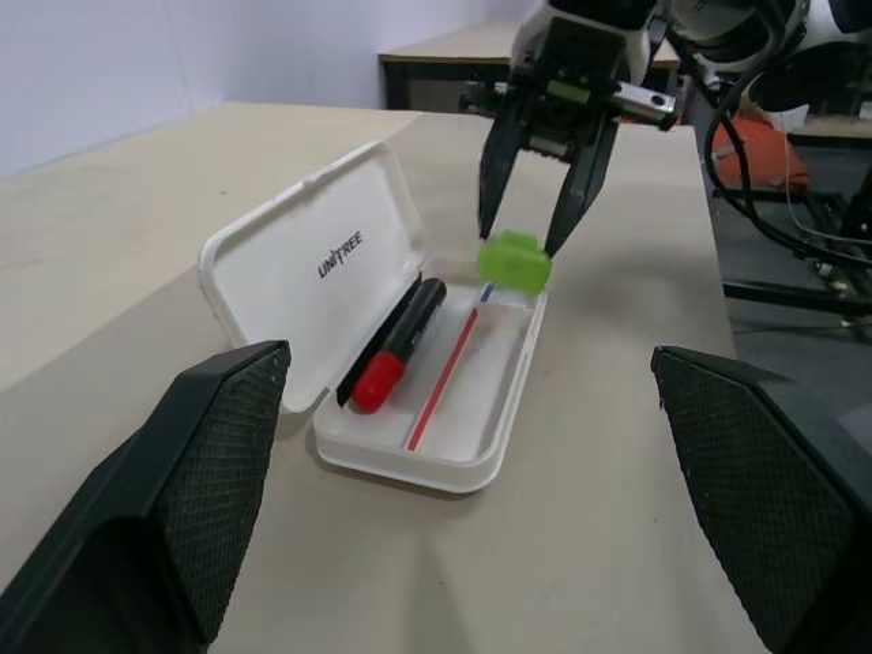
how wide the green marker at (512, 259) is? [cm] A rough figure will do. 3 cm
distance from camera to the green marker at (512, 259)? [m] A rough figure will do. 0.23 m
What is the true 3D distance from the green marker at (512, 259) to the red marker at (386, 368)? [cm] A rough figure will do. 7 cm
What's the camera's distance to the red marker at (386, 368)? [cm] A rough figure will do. 24 cm
